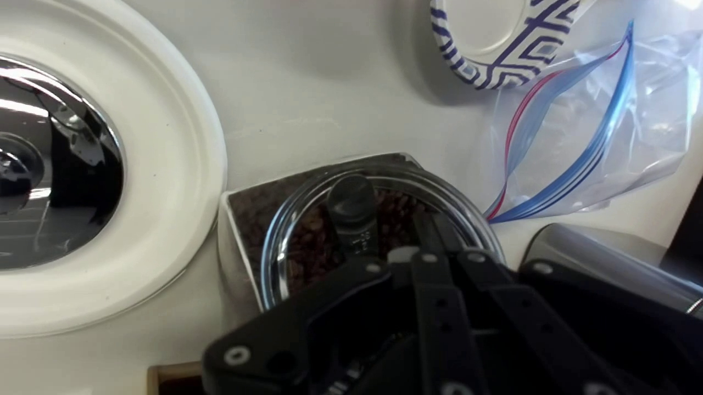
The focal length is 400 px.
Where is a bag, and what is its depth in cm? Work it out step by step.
Pixel: (591, 125)
Opposite edges: (562, 61), (625, 192)
Apparent size = sqrt((625 - 562)**2 + (192 - 61)**2) = 145 px
Actual size ~ 13.1 cm
Depth = focal length * actual size / apparent size = 400 * 13.1 / 145 = 36.1 cm
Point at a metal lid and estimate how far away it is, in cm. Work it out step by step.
Pixel: (62, 163)
Opposite edges: (62, 81), (62, 256)
Apparent size = 256 - 81 = 175 px
Actual size ~ 11.0 cm
Depth = focal length * actual size / apparent size = 400 * 11.0 / 175 = 25.1 cm
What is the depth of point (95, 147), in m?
0.254
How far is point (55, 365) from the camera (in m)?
0.302
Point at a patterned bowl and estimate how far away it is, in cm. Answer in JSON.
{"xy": [501, 39], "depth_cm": 36.8}
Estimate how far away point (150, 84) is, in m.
0.260
